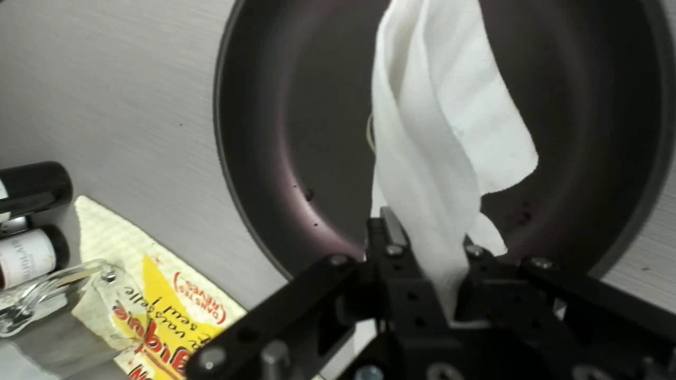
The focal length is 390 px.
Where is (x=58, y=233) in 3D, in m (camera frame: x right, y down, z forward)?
(-0.476, 0.071, 0.658)

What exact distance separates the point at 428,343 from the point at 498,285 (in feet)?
0.115

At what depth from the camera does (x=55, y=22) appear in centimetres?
53.0

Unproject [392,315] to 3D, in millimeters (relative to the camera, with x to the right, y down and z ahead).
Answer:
(13, 29, 92)

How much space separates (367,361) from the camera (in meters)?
0.086

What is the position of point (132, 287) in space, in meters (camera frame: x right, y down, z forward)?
(-0.305, 0.141, 0.572)

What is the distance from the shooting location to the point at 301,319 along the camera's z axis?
94 millimetres

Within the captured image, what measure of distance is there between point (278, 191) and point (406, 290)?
0.286m

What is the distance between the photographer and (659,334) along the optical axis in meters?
0.094

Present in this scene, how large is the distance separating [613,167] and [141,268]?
571mm

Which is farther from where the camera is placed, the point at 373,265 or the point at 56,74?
the point at 56,74

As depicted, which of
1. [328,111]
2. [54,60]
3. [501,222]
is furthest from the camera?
[54,60]

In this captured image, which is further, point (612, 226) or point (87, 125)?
point (87, 125)

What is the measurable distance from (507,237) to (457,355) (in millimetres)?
248

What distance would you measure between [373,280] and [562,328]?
0.170 feet

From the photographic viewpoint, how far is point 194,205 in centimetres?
48.4

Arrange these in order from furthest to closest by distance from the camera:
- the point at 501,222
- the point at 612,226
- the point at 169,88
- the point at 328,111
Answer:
the point at 169,88 > the point at 328,111 > the point at 501,222 > the point at 612,226

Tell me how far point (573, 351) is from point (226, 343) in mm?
72

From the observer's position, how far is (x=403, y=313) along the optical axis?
9.1cm

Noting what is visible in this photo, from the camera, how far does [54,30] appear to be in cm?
53.7

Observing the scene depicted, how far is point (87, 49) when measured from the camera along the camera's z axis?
510mm

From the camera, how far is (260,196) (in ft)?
1.199

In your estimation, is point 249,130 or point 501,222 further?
point 249,130
